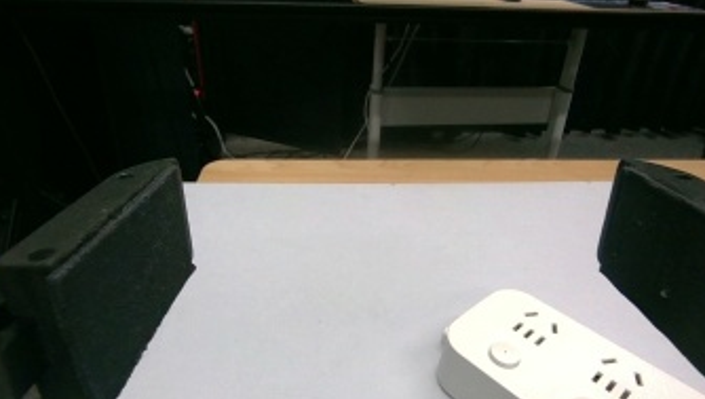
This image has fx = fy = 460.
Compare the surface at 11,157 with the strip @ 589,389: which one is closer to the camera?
the strip @ 589,389
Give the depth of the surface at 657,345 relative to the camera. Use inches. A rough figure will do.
11 in
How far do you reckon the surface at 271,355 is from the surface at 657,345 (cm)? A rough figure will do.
23 cm
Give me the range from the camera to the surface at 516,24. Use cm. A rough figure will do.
110 cm
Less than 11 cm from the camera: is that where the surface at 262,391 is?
no
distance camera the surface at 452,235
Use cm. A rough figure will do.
38 cm
